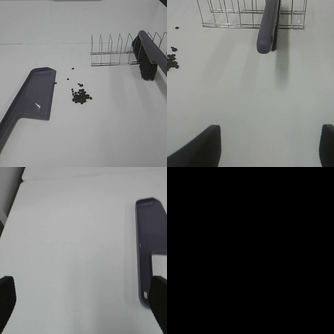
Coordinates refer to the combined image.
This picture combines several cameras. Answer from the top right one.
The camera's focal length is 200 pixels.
Input: Teleop question: on the wrist feed, do I drive up or down to aim at the brush handle seen at [266, 31]?
A. down
B. up
Output: B. up
Input: Along the tool's pointing axis, how far past the tip is the brush handle seen at [266, 31]?
A. 27.1 cm
B. 46.9 cm
Output: A. 27.1 cm
